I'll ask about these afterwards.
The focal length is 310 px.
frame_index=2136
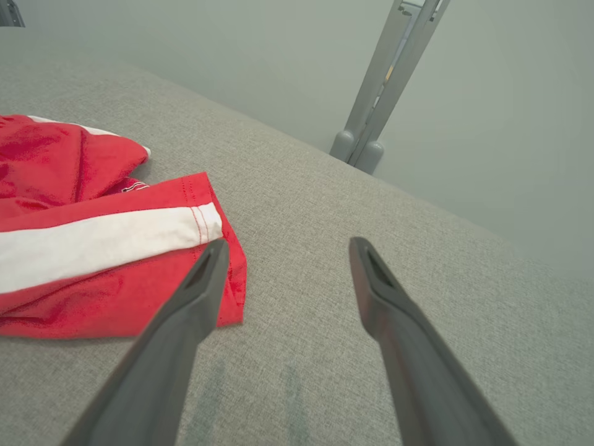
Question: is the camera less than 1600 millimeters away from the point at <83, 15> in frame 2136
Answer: yep

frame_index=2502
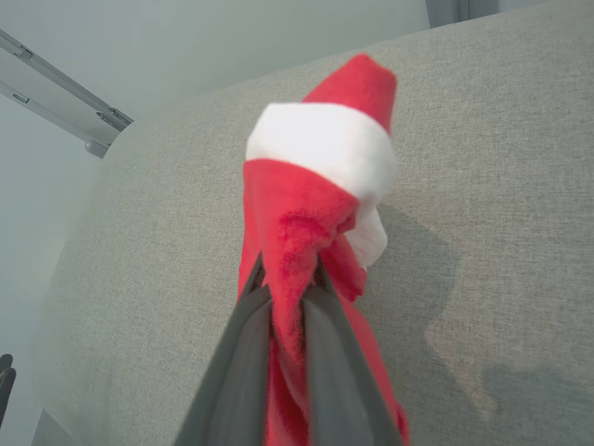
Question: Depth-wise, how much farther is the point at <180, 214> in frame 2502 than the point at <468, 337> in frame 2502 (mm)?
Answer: It's 170 millimeters deeper.

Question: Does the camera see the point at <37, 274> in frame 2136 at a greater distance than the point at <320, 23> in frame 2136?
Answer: nope

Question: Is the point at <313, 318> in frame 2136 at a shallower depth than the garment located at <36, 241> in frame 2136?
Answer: nope

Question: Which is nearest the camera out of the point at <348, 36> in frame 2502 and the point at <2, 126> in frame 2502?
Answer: The point at <348, 36> in frame 2502, I think.

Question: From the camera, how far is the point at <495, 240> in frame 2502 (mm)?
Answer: It's 187 millimeters away.

